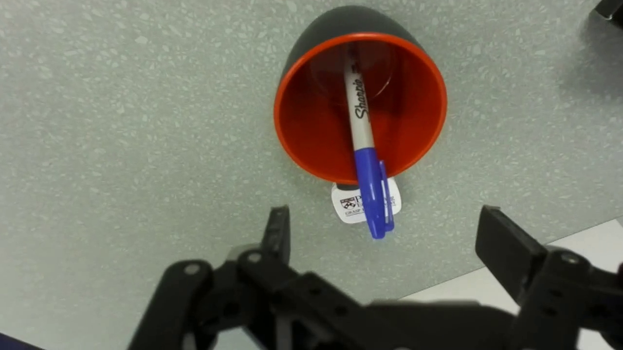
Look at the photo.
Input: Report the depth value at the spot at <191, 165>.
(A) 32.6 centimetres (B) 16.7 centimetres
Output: (A) 32.6 centimetres
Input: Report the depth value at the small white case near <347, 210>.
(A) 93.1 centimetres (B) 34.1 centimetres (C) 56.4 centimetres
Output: (B) 34.1 centimetres
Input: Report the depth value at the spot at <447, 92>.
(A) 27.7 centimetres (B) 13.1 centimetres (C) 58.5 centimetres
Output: (A) 27.7 centimetres
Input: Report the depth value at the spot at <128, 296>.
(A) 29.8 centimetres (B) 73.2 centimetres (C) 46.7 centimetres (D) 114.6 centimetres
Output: (C) 46.7 centimetres
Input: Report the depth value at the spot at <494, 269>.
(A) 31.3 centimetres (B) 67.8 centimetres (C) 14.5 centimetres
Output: (C) 14.5 centimetres
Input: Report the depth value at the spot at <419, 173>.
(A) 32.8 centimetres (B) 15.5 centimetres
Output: (A) 32.8 centimetres
